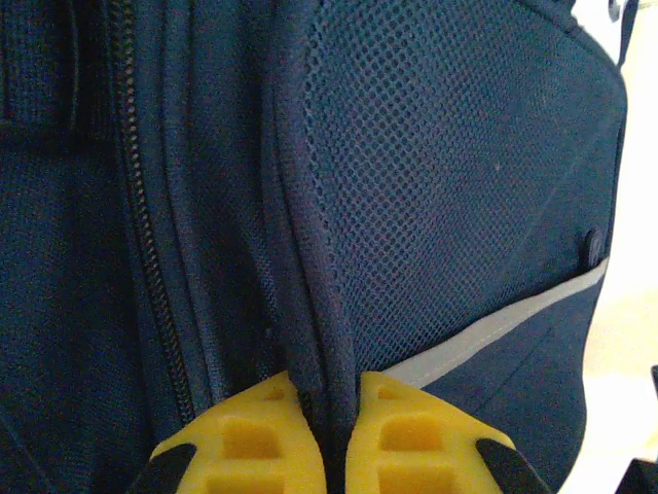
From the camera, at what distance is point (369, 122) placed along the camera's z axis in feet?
0.286

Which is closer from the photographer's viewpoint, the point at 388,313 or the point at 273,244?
the point at 273,244

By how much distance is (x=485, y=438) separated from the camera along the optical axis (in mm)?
63

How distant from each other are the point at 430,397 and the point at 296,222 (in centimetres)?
4.3

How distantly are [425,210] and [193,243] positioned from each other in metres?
0.056

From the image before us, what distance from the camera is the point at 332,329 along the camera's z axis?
7.6 cm

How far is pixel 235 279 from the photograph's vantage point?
9.4 centimetres

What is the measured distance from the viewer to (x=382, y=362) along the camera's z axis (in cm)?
10.8

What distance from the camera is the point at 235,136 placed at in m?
0.087

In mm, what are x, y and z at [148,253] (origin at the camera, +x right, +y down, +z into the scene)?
(-40, 2, 90)

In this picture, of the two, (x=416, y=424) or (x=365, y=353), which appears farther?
(x=365, y=353)

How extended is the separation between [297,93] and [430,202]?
47 millimetres

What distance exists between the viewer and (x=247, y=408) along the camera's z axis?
0.075 metres

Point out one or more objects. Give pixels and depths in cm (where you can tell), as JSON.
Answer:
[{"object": "zipper", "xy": [144, 216], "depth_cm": 8.8}, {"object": "mesh pocket", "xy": [442, 154]}]

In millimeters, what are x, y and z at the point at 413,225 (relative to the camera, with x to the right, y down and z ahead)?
(21, -5, 100)

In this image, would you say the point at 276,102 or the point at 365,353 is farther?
the point at 365,353

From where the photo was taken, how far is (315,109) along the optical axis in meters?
0.075

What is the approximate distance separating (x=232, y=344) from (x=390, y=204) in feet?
0.165
